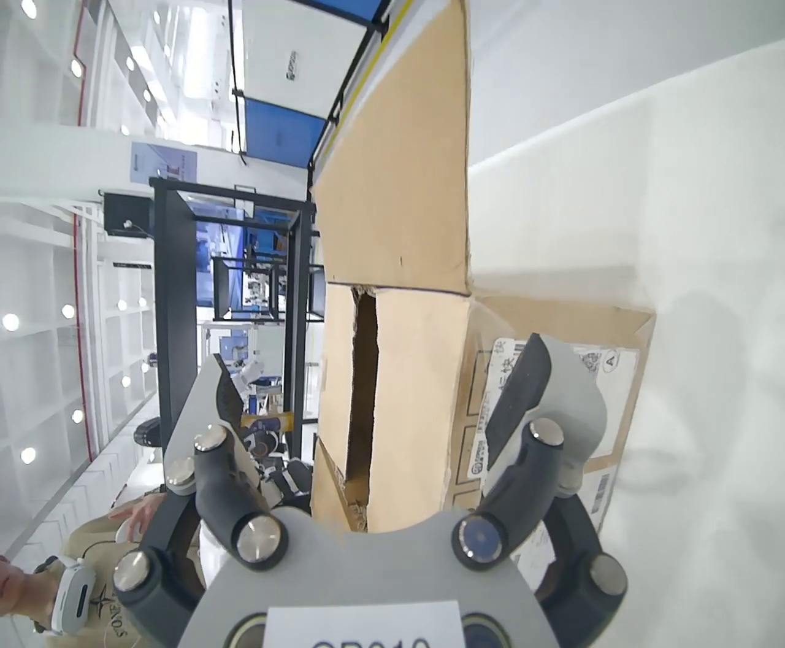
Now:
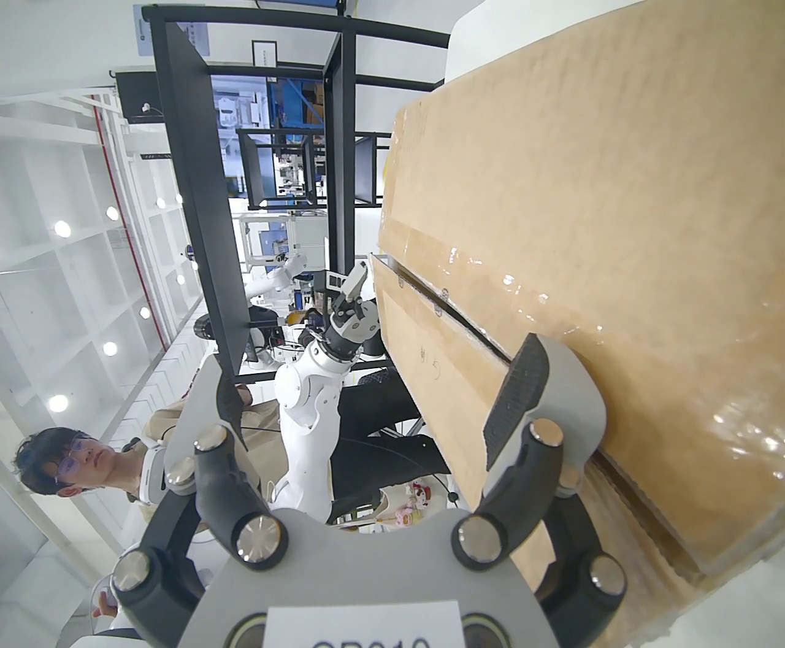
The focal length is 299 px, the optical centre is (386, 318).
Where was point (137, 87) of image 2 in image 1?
[123, 207]
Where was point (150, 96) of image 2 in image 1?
[134, 216]
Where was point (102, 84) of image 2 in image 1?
[89, 199]
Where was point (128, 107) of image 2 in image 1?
[110, 221]
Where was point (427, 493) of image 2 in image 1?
hidden
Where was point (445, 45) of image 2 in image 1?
hidden
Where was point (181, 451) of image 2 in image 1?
on the gripper
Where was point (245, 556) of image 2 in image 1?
on the gripper
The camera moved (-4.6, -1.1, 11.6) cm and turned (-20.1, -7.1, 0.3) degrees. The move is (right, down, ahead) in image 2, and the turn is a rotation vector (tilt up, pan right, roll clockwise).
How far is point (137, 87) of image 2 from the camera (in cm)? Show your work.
Match in image 1: (123, 207)
Lens distortion: too large to triangulate
Estimated depth ≈ 259.3 cm
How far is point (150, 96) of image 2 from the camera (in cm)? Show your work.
Match in image 1: (134, 216)
Lens distortion: too large to triangulate
Estimated depth ≈ 266.4 cm
